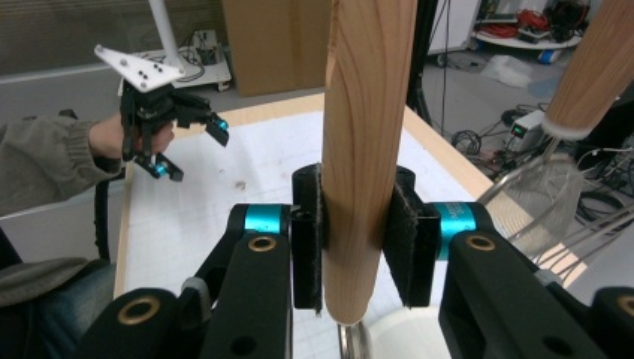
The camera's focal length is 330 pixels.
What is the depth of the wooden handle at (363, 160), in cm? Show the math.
Actual size ≈ 1.9 cm
Opposite edges: (323, 156), (396, 164)
Size in pixels = √((396 − 323)² + (164 − 156)²) = 73 px
Distance from the camera = focal length × actual size / size in pixels = 330 × 1.9 / 73 = 8.6 cm
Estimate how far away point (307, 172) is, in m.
0.102
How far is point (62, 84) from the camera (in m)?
2.188
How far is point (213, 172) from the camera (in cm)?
55.6
